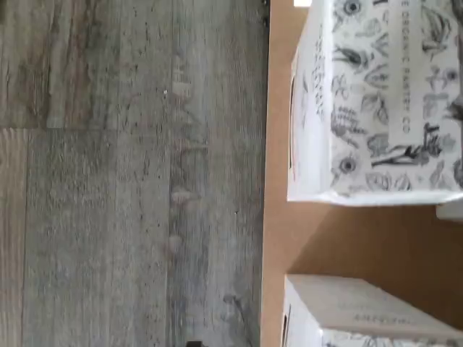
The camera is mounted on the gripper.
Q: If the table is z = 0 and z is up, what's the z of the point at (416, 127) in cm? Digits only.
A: 19
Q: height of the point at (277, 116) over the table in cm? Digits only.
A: 0
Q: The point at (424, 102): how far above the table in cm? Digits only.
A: 19
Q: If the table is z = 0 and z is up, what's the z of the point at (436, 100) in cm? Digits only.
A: 19
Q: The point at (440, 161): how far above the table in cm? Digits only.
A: 19
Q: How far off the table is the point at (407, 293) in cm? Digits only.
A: 0
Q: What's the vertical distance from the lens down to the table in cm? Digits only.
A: 38
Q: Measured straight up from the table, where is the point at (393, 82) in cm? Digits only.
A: 19
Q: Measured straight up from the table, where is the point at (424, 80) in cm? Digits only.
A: 19
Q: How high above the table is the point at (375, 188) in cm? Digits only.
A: 19
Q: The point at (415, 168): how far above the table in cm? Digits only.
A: 19
